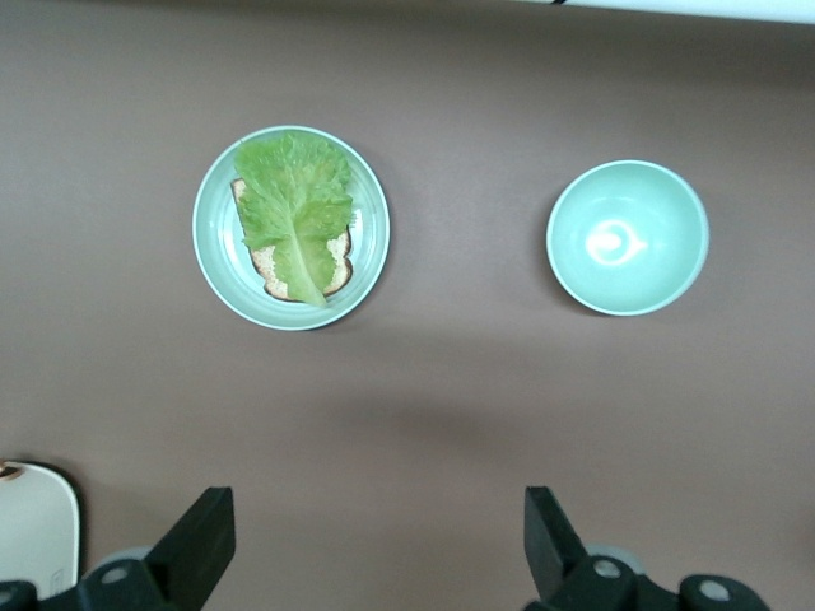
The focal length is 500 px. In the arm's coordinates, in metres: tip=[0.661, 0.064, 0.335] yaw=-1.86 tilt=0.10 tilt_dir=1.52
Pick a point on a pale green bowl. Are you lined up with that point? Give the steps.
Pale green bowl: at (627, 234)
Spot straight below the gripper: (434, 333)
Offset right in the picture ≈ 0.184 m
Offset up in the picture ≈ 0.096 m
Picture right, in the arm's axes = (cos(yaw), sin(yaw)) = (cos(-1.86), sin(-1.86)) = (-0.285, -0.958)
Picture up, in the arm's axes = (-sin(yaw), cos(yaw)) = (0.958, -0.285)
Move = offset right × picture right + offset up × picture up = 0.184 × (-0.285, -0.958) + 0.096 × (0.958, -0.285) = (0.040, -0.204) m
New position = tip + move = (0.661, 0.064) + (0.040, -0.204) = (0.701, -0.140) m
Distance to move = √(0.040² + (-0.204)²) = 0.208 m
Lined up (within 0.02 m)? 0.208 ≥ 0.02, so no
